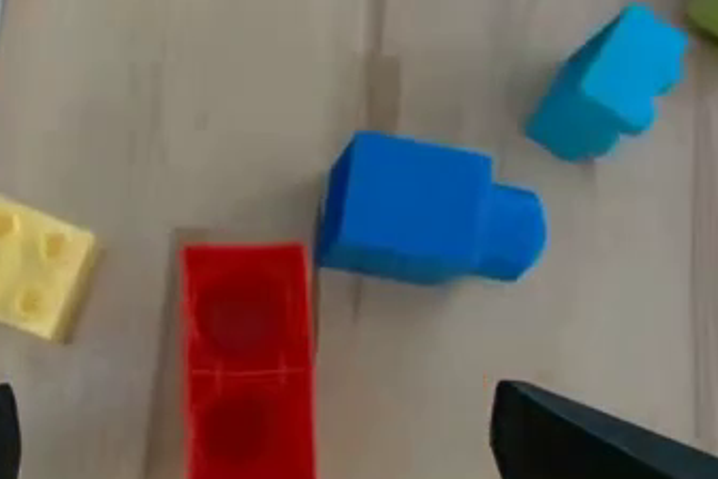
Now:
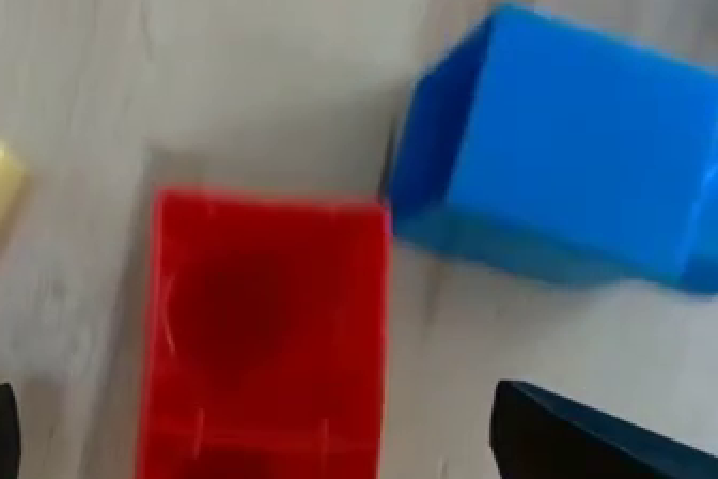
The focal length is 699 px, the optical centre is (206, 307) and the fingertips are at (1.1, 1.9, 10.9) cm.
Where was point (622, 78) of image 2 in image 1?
[429, 162]
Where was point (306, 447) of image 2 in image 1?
[275, 376]
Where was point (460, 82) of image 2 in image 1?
[342, 174]
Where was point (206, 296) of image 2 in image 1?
[214, 303]
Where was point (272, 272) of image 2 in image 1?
[248, 285]
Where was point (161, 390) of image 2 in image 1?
[194, 354]
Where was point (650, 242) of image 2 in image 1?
[457, 250]
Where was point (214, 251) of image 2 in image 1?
[216, 277]
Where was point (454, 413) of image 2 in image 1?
[383, 369]
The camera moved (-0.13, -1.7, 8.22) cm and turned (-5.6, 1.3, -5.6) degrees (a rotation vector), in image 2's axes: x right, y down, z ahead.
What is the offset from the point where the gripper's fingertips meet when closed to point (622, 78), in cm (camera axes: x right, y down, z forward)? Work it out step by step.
In image 1: (429, 162)
Lens distortion: small
Without the rotation = (429, 162) rotated by (5.6, -1.3, 5.6) degrees = (433, 113)
Parallax in x = 433 - 622 = -189 px
Pixels from centre = 433 - 206 = 227 px
Depth = (focal length · move right - pixels from centre · move ahead) / parallax = (699 · (-0.13) - 227 · 8.22) / (-189) = (-90.87 - 1865.94) / (-189) = -1956.81 / (-189) = 10.4 cm
Right of the camera = (x - centre x) · depth / focal length = (622 - 206) · 10.4 / 699 = 6.2 cm
Down from the camera = (y - centre y) · depth / focal length = (78 - 307) · 10.4 / 699 = -3.4 cm
Offset = (right, down, depth) - fingertips = (6.2, -3.4, 10.4) - (1.1, 1.9, 10.9) = (5.1, -5.3, -0.5) cm
Between the fingers? no
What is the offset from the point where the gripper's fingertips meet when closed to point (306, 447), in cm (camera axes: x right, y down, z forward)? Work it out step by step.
In image 1: (275, 376)
Lens distortion: small
Without the rotation = (275, 376) rotated by (5.6, -1.3, 5.6) degrees = (255, 313)
Parallax in y = 313 - 447 = -134 px
Pixels from centre = 313 - 307 = 6 px
Depth = (focal length · move down - pixels from centre · move ahead) / parallax = (699 · (-1.7) - 6 · 8.22) / (-134) = (-1188.3 - 49.32) / (-134) = -1237.62 / (-134) = 9.2 cm
Right of the camera = (x - centre x) · depth / focal length = (306 - 206) · 9.2 / 699 = 1.3 cm
Down from the camera = (y - centre y) · depth / focal length = (447 - 307) · 9.2 / 699 = 1.8 cm
Offset = (right, down, depth) - fingertips = (1.3, 1.8, 9.2) - (1.1, 1.9, 10.9) = (0.2, -0.1, -1.7) cm
Between the fingers? yes
